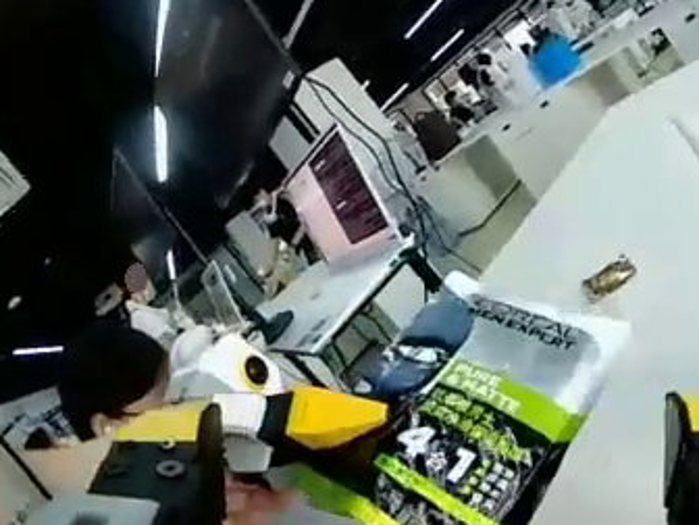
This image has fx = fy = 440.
depth order point <510, 65> vs point <633, 276> - farther:
point <510, 65>
point <454, 382> depth estimate (centimetres):
19.6
point <539, 113> z-depth (centimetres):
256.1
point <629, 34> camera distance (centimetres):
204.0
nearest pick (point <475, 417>, point <604, 173>):
point <475, 417>
